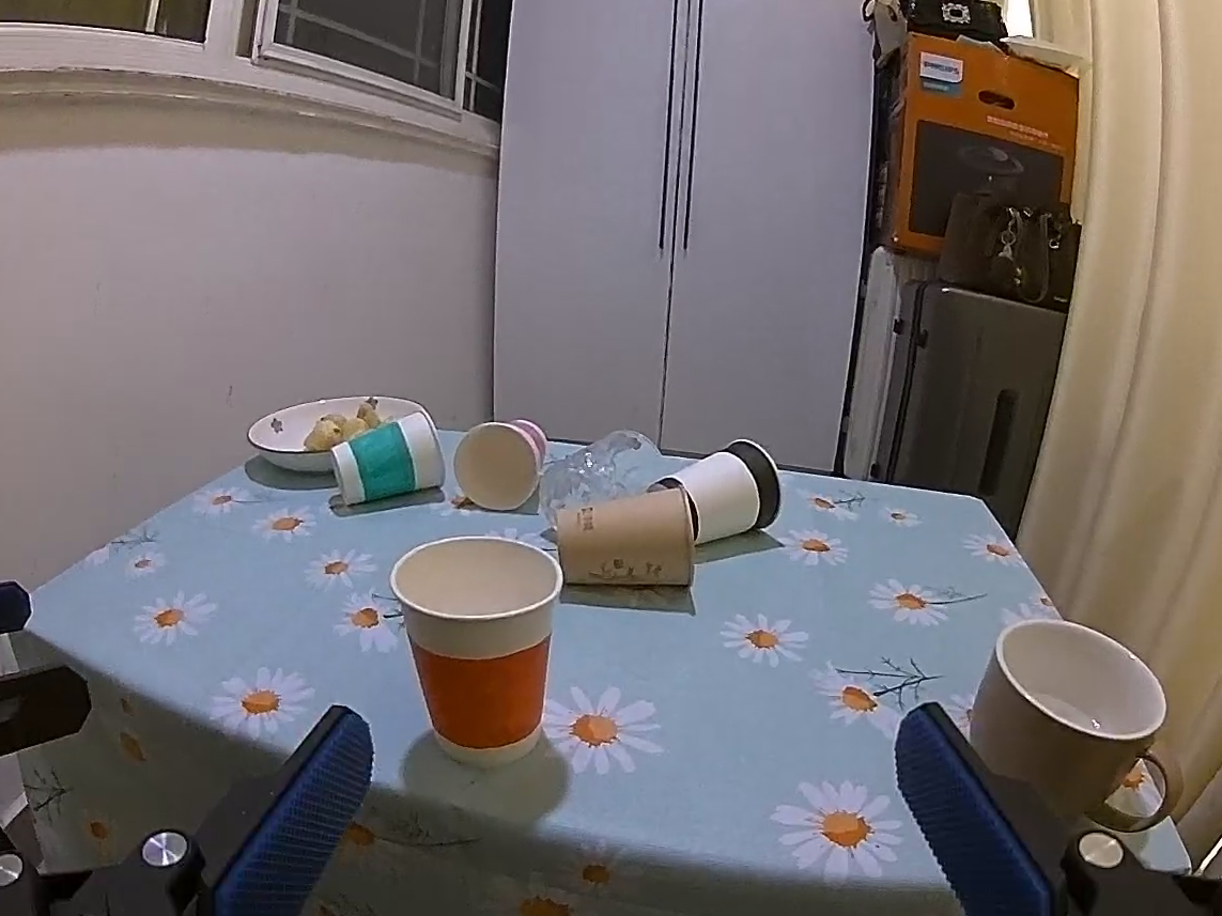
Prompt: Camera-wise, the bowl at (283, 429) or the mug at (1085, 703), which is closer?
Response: mug

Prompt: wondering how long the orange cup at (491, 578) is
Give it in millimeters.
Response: 104

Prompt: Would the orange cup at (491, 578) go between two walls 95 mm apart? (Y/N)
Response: Y

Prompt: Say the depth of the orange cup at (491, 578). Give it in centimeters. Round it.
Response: 30

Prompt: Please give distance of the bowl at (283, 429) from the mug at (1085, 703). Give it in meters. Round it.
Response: 0.78

